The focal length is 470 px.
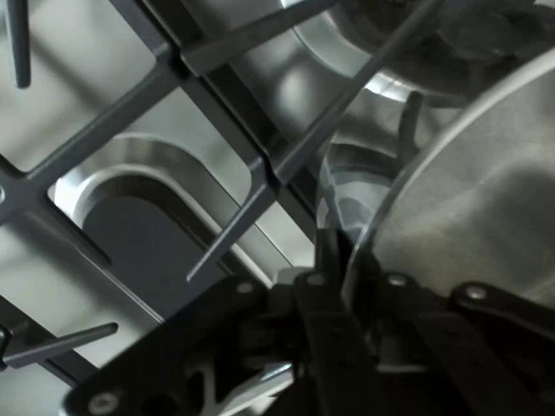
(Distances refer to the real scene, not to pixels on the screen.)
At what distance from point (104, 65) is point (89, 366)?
0.700 feet

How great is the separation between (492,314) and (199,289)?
0.239 m

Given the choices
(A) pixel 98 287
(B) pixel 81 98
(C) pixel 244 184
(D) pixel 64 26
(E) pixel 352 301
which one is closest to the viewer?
(E) pixel 352 301

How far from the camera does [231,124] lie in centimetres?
24.9

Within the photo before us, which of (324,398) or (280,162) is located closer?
(324,398)

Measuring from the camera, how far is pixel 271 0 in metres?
0.252

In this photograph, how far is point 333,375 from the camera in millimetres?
85

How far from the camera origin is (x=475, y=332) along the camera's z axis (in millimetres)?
100

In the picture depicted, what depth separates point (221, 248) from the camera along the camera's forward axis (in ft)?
0.860

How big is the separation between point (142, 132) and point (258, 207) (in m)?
0.104

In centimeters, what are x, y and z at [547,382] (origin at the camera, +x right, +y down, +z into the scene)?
(6.0, 3.9, 10.9)

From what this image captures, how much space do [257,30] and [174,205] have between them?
5.48 inches

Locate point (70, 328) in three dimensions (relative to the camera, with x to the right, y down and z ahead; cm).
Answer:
(-18.6, 10.8, 41.3)

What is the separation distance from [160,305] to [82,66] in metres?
0.167

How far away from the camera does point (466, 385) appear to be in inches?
3.32

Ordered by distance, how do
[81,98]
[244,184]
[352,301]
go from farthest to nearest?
[244,184], [81,98], [352,301]

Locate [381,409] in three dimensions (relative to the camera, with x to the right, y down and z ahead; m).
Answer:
(0.016, 0.032, 0.076)

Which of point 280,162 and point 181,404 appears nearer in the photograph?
point 181,404

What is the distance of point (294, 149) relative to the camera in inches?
9.42

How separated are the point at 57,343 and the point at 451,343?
10.42 inches

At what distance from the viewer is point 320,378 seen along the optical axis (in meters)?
0.084

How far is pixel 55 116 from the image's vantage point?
285mm
